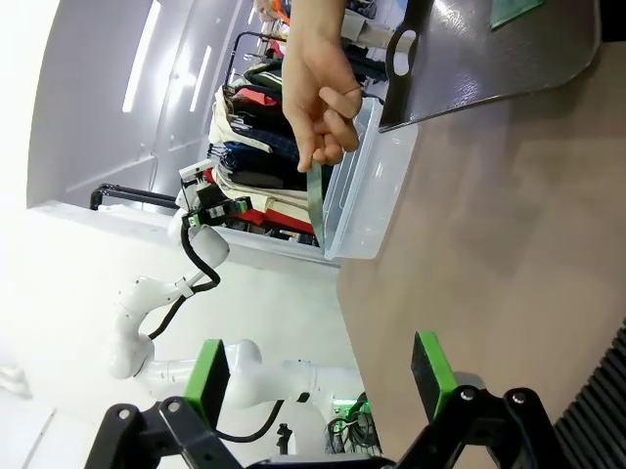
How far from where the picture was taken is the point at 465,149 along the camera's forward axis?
1.507 feet

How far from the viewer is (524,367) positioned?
26.3 centimetres

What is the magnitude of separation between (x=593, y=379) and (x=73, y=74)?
269.1 cm

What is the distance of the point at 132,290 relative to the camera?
0.840m

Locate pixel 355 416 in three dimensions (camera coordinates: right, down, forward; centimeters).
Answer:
(10.8, 45.4, 84.1)

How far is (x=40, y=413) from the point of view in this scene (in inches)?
85.99

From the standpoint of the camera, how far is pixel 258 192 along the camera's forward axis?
1.885 metres

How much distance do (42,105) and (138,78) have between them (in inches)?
58.25

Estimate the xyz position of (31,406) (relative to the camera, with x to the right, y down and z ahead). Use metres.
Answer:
(-2.546, 1.484, 2.183)

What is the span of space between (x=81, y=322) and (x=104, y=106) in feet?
5.609

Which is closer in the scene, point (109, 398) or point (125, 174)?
point (109, 398)

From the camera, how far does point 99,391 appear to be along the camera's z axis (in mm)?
2224

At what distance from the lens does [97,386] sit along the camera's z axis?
2.204 metres

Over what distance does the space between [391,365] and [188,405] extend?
49.3cm

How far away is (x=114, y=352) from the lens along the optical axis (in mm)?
781

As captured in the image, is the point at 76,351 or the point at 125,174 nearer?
the point at 76,351

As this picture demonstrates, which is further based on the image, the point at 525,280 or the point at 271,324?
the point at 271,324

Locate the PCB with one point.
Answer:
[313,204]
